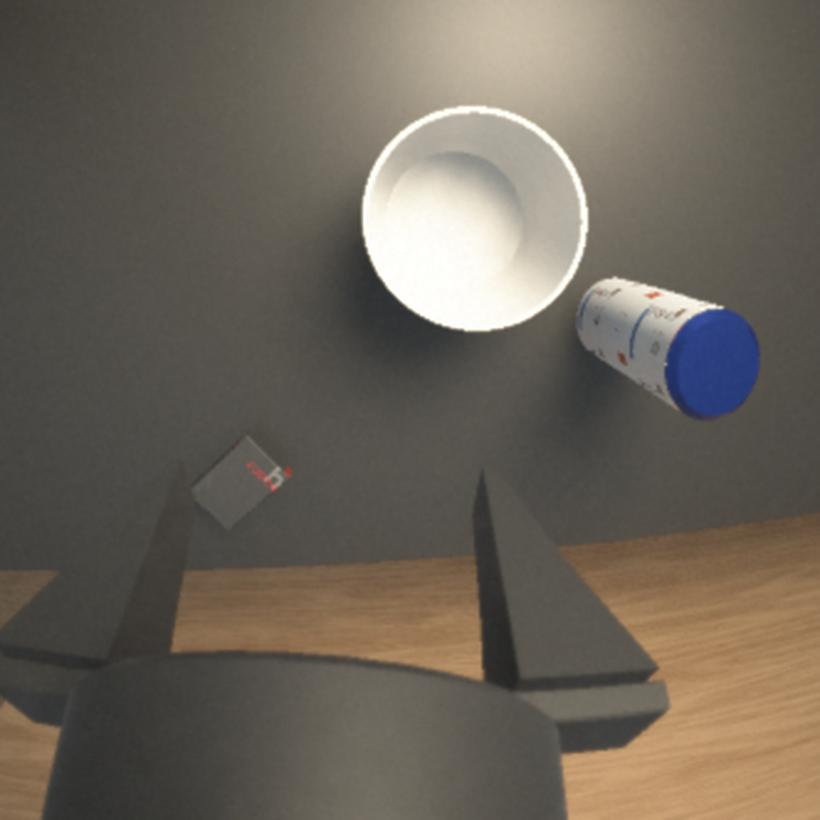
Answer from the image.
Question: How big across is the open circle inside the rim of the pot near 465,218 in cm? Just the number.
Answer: 10.3

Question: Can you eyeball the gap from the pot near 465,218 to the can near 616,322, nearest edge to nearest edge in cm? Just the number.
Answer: 4.0

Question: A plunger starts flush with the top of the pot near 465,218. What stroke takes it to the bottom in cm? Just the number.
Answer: 7.5

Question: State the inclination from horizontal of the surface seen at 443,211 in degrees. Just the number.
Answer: 0

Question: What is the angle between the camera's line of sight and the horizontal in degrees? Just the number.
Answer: 72

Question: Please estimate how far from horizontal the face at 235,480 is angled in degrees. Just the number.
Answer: 0

